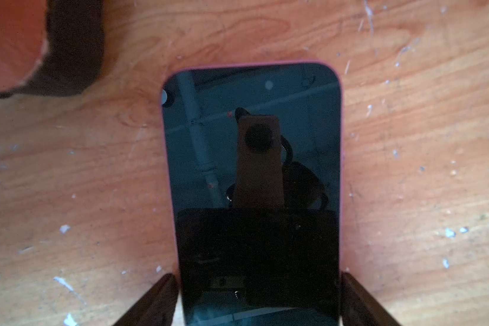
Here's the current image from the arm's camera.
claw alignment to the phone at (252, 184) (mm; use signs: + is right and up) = -1, 47
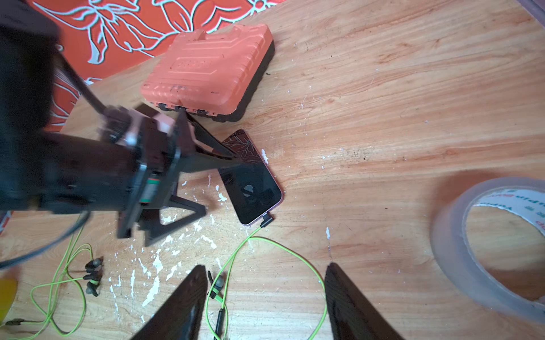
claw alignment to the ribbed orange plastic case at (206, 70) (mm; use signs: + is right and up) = -118, 77
